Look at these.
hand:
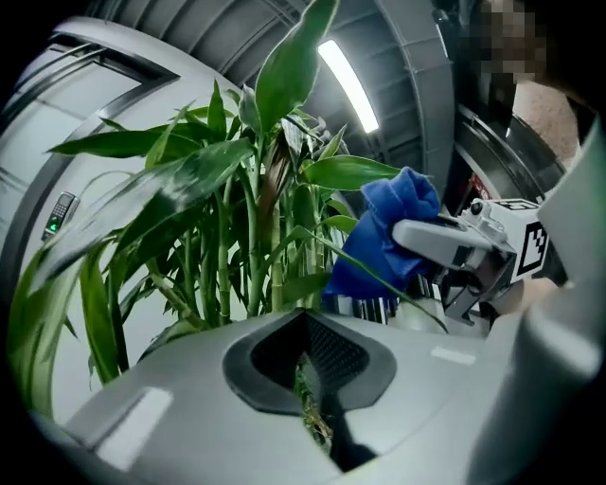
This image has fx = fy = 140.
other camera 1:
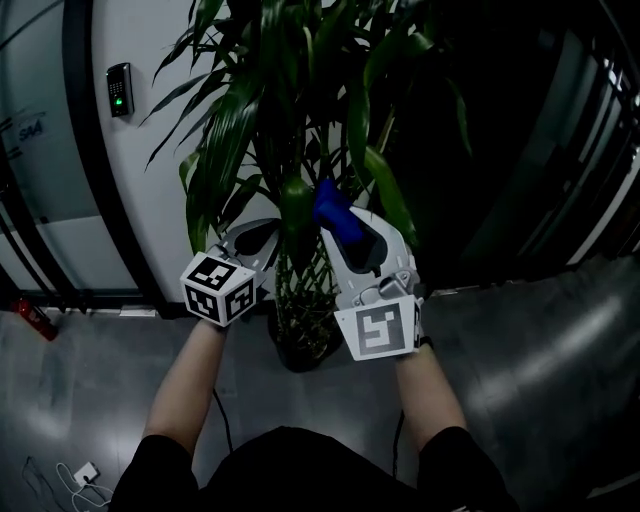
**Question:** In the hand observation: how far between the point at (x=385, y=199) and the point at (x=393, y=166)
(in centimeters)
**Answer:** 292.1 centimeters.

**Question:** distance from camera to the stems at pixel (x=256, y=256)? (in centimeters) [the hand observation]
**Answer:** 18.0 centimeters.

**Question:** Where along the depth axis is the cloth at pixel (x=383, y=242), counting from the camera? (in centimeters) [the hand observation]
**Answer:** 13.2 centimeters.

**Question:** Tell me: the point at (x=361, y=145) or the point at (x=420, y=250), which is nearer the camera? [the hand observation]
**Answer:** The point at (x=420, y=250).

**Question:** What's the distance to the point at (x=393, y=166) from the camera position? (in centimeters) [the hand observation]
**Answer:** 218.0 centimeters.

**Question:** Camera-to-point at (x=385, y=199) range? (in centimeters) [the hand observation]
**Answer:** 11.9 centimeters.

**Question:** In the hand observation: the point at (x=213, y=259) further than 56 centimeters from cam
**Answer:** No.

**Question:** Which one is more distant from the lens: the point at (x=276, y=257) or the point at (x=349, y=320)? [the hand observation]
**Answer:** The point at (x=276, y=257).

